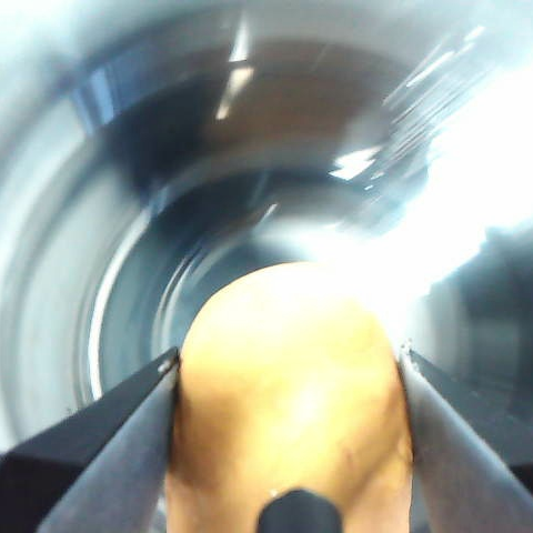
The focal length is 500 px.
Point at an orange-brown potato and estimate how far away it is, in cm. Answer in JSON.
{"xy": [293, 399], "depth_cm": 10.2}
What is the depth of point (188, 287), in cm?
26.3
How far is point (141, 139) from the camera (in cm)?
21.6
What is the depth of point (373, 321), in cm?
12.1
